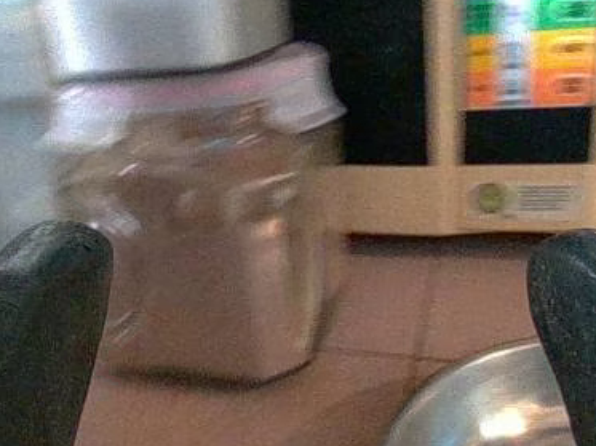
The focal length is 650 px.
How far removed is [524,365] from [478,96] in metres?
0.162

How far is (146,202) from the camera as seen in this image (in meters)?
0.269

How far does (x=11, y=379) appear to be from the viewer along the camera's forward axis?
0.066 metres

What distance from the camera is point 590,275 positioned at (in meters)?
0.084

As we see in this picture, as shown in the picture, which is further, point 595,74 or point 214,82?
point 595,74

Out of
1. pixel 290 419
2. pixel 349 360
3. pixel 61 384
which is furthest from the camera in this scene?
pixel 349 360

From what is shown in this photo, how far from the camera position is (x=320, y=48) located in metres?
0.367

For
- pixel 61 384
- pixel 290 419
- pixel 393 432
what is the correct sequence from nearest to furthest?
pixel 61 384 → pixel 393 432 → pixel 290 419

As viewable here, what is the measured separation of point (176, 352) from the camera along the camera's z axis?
0.296 m

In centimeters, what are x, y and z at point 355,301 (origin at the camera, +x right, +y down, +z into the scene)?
(3.2, 4.4, 35.9)

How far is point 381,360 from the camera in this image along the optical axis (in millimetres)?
310

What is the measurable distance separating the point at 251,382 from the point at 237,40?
153mm

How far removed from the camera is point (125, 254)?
28.2 centimetres

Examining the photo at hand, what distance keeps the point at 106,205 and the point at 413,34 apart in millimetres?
188

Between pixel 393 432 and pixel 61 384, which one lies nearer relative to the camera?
pixel 61 384

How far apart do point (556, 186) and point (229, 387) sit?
0.210 meters

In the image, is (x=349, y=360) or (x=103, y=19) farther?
(x=349, y=360)

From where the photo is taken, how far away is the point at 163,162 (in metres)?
0.263

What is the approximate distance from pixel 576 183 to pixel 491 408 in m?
0.168

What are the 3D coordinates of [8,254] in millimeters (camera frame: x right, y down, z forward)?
(-40, 4, 87)

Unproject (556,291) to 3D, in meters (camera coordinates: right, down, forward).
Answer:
(0.036, 0.010, 0.091)

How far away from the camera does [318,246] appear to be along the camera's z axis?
30.5 cm
